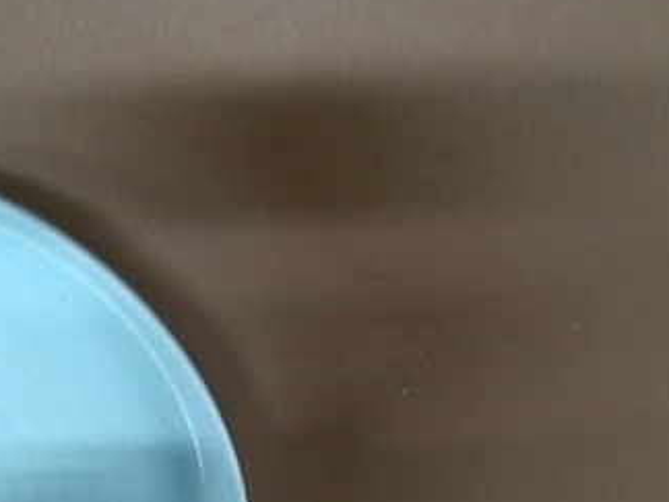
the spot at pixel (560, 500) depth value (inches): 7.9
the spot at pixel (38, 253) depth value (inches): 6.9
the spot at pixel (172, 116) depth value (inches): 6.7
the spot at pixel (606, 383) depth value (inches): 7.6
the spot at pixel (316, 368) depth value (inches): 7.4
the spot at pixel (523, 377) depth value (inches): 7.5
